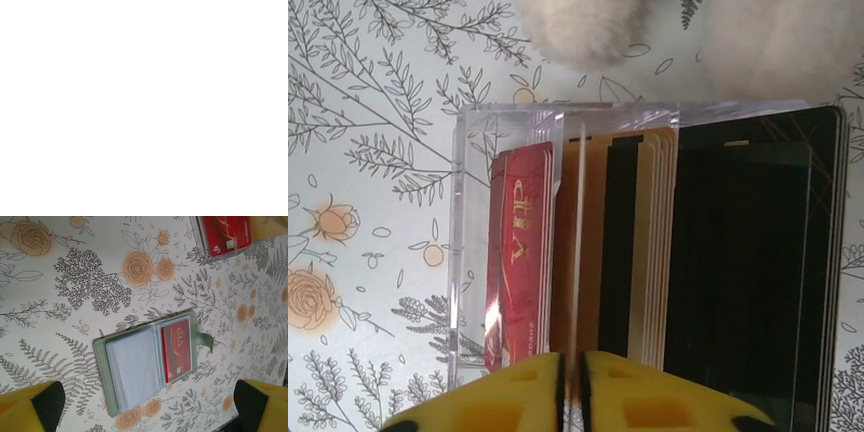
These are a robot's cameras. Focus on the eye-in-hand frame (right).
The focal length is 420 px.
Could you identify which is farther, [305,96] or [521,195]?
[305,96]

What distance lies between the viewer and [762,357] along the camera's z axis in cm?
10.7

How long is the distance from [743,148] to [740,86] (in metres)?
0.042

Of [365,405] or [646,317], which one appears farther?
[365,405]

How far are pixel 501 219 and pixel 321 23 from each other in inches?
4.93

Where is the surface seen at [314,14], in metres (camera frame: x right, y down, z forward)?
(-0.116, -0.089, 0.182)

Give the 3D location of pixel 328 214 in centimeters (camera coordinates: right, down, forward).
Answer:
(-11.1, 0.0, 18.5)

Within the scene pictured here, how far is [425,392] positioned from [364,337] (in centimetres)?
3.7

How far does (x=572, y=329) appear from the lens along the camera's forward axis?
12.7 cm

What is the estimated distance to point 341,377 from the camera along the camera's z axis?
188 mm

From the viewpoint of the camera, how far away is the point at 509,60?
176mm

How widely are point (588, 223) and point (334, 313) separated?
0.132 metres

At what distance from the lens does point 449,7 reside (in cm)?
17.7

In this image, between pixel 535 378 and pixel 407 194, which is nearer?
pixel 535 378

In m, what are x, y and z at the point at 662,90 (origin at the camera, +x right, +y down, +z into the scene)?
(0.035, -0.051, 0.172)

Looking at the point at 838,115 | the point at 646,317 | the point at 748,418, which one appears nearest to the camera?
the point at 748,418

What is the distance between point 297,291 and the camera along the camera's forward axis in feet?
0.617

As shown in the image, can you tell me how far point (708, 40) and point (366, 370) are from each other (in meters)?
0.197

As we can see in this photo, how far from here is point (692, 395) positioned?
7.0 centimetres

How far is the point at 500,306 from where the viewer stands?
15.1cm

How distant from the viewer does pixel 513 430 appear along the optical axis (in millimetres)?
70

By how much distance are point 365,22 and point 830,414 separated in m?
0.216

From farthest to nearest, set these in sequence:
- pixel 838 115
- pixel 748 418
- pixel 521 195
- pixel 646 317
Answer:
pixel 521 195 → pixel 646 317 → pixel 838 115 → pixel 748 418
